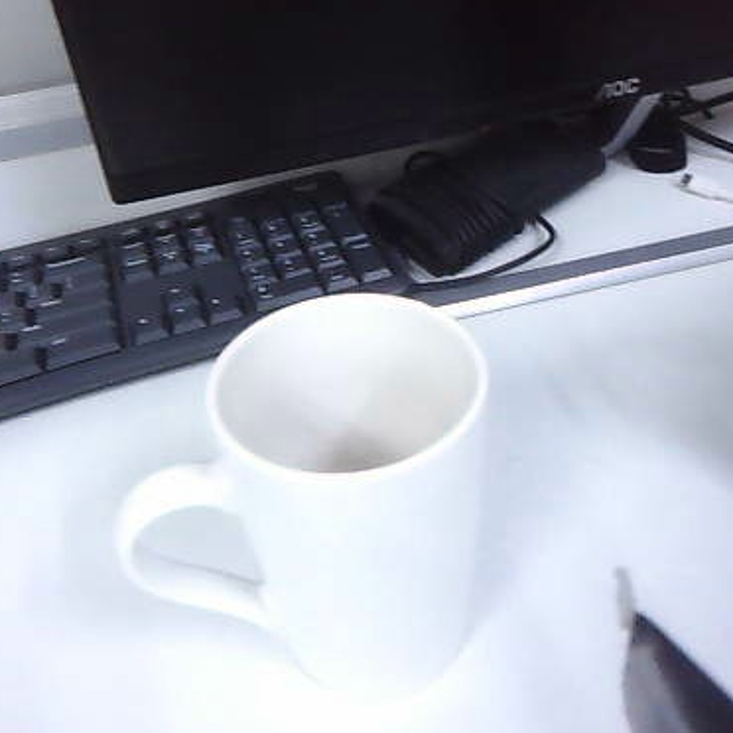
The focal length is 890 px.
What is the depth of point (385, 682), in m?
0.308
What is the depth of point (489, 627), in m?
0.336
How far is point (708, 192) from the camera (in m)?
0.560
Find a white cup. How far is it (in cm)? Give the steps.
Location: (345, 402)
Endpoints: (265, 627), (431, 309)
Size in pixels = √((431 - 265)² + (627 - 309)²) = 359 px
Actual size ≈ 12.6 cm
Depth = focal length · actual size / size in pixels = 890 · 12.6 / 359 = 31.2 cm
